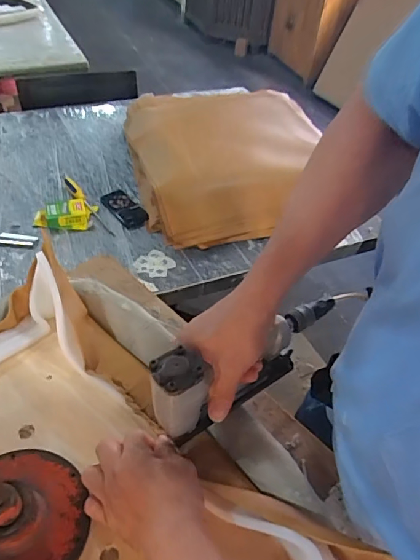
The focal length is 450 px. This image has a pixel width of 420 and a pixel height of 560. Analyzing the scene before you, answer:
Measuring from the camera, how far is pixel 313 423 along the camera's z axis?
27.28 inches

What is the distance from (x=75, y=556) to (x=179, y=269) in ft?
2.736

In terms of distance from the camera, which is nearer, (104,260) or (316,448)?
(316,448)

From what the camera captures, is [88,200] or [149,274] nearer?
[149,274]

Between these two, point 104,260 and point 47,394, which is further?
point 104,260

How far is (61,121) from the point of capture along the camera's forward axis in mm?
1678

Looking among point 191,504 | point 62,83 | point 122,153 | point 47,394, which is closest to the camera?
point 191,504

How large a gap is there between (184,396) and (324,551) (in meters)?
0.184

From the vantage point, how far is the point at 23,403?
1.780ft

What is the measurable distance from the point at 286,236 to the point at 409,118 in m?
0.141

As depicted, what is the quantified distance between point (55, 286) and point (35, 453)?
20.1 cm

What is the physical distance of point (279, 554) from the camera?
1.503ft

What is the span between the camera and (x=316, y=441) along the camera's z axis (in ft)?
1.939

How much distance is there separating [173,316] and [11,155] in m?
1.074

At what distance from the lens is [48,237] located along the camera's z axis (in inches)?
48.64

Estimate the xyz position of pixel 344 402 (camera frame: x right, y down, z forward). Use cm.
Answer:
(11.6, 10.6, 39.0)

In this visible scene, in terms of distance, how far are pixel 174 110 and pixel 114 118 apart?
0.395 m

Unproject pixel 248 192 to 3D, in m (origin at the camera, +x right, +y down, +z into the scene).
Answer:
(0.112, -0.253, 1.306)

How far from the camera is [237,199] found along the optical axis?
1.298 meters

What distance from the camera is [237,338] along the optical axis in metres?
0.438

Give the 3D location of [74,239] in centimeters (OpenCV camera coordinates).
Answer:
(-37.5, -11.2, 123.7)

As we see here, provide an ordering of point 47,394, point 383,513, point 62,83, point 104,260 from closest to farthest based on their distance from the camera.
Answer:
point 383,513, point 47,394, point 104,260, point 62,83

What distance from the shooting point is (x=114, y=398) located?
1.822 feet
